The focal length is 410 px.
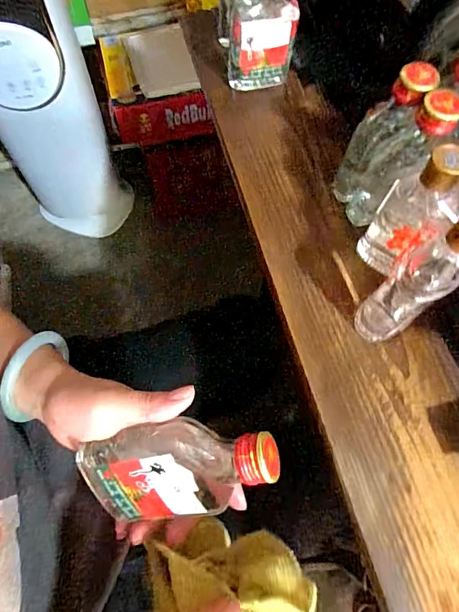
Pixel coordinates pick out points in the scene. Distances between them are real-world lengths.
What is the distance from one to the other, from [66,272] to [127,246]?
0.681 ft

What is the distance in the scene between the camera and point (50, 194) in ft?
3.752

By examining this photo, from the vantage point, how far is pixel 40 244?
1.241 meters

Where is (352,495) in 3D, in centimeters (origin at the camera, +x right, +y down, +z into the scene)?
(8.8, 13.6, 32.0)

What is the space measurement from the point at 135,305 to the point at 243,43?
0.975 metres

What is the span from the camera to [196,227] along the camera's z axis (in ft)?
4.111

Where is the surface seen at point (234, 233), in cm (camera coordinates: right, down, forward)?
(1.1, -22.6, 124.4)

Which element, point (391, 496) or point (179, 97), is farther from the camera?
point (179, 97)

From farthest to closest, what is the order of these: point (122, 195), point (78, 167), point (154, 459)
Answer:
1. point (122, 195)
2. point (78, 167)
3. point (154, 459)

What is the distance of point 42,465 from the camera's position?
0.367m

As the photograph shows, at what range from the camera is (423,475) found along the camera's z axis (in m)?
0.328

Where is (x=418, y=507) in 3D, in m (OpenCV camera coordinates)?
(0.135, 0.144, 0.321)

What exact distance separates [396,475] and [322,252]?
192 millimetres

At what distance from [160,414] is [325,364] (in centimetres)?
16.0

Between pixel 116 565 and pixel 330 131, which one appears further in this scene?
pixel 330 131

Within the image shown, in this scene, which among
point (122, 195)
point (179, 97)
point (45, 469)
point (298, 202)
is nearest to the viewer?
point (45, 469)

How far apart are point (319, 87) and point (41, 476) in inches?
19.13

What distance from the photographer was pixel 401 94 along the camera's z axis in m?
0.316

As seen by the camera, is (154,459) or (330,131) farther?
(330,131)

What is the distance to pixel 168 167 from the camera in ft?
3.771

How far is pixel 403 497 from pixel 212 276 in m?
1.008

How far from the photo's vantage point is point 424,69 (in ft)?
1.002

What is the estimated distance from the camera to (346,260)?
1.296 ft
